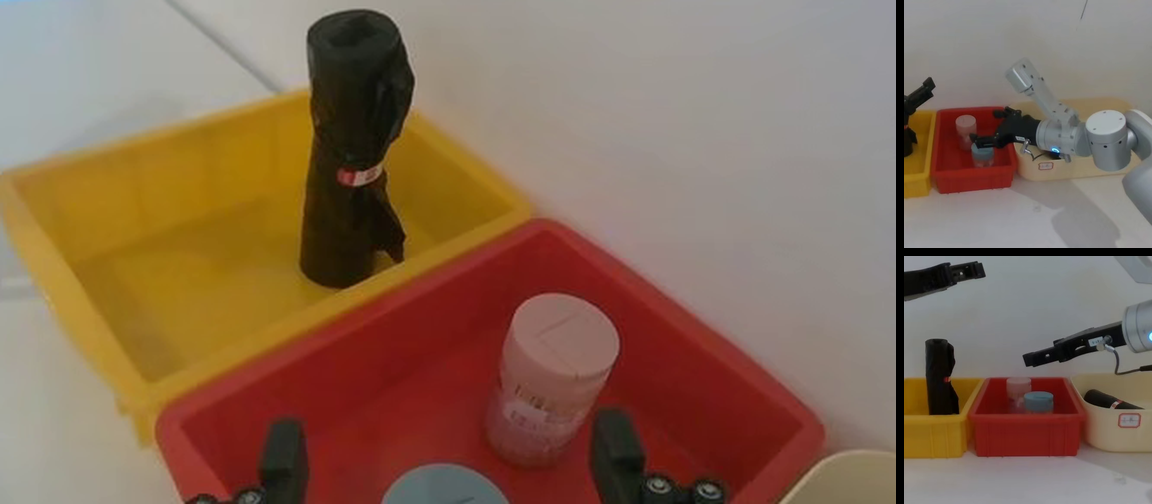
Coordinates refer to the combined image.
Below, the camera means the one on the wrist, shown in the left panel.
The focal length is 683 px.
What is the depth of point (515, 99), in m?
0.39
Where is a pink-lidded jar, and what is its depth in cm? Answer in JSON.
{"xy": [552, 376], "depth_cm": 29.0}
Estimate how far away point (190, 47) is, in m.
0.59
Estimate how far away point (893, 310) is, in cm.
28.1
